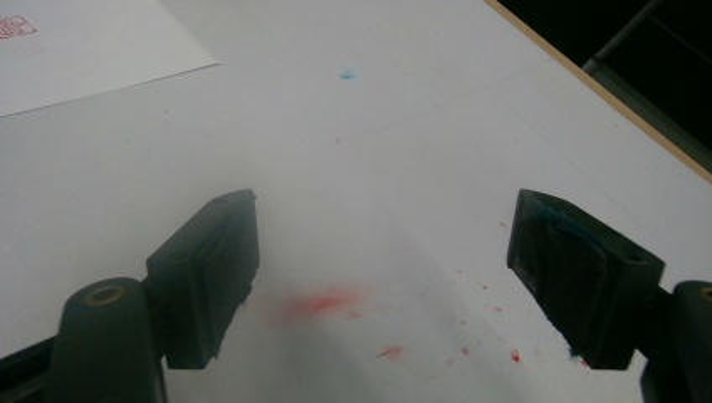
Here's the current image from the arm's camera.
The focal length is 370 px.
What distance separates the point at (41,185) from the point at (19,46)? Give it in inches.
3 in
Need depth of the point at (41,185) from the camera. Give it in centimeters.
13 cm
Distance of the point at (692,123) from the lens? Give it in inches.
55 in
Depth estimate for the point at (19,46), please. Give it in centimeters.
16 cm
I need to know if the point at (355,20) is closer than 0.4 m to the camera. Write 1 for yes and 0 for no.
1
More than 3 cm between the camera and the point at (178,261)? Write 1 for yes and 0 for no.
1
